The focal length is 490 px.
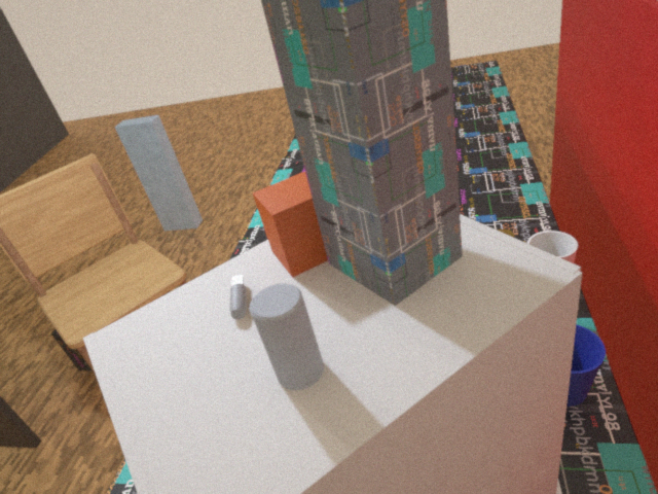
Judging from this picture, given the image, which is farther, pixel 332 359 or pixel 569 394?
pixel 569 394

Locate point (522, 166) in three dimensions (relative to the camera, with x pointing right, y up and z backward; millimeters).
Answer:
(433, 180, -1087)

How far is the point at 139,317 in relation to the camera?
0.380 meters

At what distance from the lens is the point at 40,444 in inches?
72.21

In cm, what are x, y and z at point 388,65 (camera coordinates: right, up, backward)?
(3.1, 9.4, -25.2)

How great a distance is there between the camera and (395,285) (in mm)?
322

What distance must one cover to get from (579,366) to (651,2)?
29.88 inches

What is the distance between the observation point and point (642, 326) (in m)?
1.080

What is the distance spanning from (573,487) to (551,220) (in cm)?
51.4

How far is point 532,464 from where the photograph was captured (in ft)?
1.340

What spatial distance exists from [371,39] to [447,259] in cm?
16.8

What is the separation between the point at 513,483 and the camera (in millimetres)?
400

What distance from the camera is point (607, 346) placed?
1351 millimetres

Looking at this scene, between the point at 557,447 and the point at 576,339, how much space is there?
0.219 metres

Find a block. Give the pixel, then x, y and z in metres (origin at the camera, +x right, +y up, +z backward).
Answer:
(292, 224), at (-0.027, 0.016, -0.359)

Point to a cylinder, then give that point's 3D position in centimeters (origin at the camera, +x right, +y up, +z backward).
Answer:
[288,336], at (-2.2, -4.8, -26.3)

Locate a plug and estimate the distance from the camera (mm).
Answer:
(238, 297), 355 mm

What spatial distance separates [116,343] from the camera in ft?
1.181

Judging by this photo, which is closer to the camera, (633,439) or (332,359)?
(332,359)

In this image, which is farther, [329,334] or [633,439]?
[633,439]
